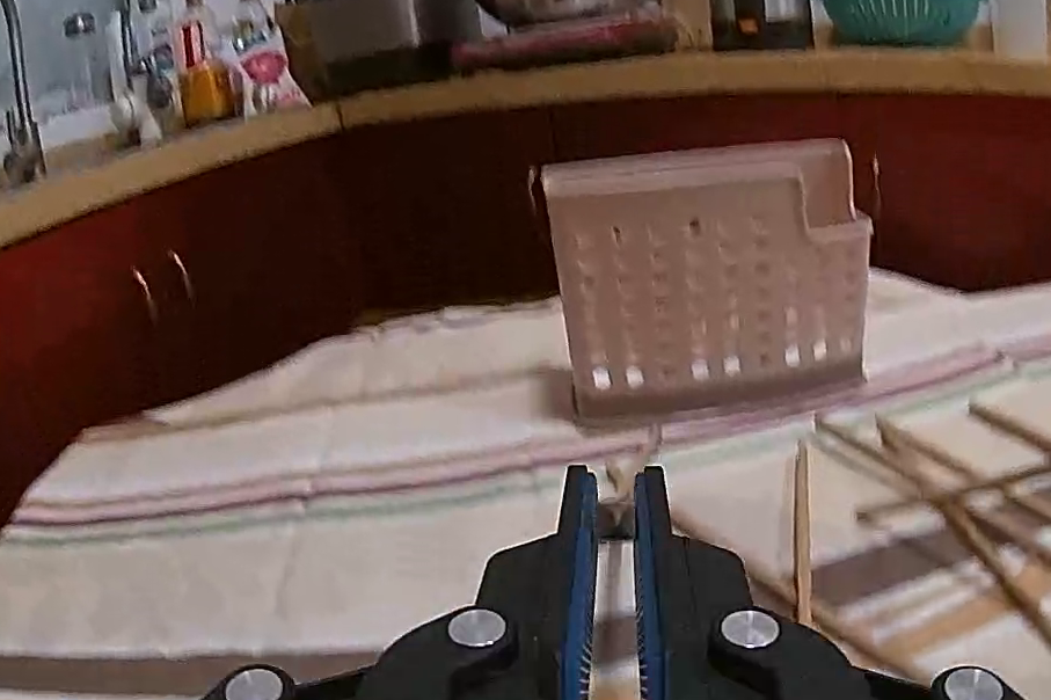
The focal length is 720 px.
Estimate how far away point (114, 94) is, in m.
1.09
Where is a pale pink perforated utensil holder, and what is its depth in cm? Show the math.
Position in the image: (707, 285)
Edge pixels: (560, 295), (869, 262)
Span in pixels = sqrt((869 - 560)^2 + (295 - 262)^2) = 311 px
True span ≈ 17.8 cm
Distance from the camera = focal length * true span / span in pixels = 720 * 17.8 / 311 = 41.2 cm
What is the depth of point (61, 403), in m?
0.57
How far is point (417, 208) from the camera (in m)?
1.00
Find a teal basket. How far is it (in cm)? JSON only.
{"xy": [898, 13], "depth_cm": 93.5}
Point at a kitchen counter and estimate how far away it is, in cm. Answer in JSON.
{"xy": [730, 77], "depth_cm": 77.5}
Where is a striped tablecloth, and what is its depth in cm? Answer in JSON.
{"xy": [269, 610], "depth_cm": 28.2}
